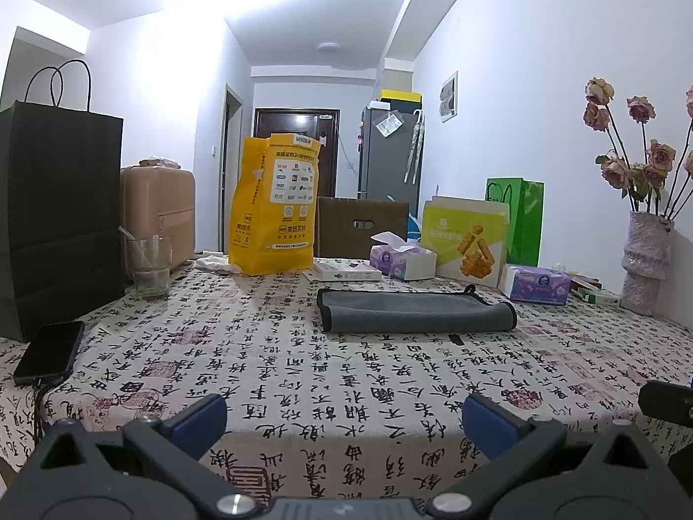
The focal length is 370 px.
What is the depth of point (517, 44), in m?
1.294
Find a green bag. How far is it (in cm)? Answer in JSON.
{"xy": [523, 222], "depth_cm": 80.6}
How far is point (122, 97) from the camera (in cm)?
239.3
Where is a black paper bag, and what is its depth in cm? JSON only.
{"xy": [46, 214], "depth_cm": 36.5}
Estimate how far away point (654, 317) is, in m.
0.635
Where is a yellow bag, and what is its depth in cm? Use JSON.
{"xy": [274, 204], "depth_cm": 72.8}
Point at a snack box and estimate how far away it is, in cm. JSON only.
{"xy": [466, 241], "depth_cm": 81.0}
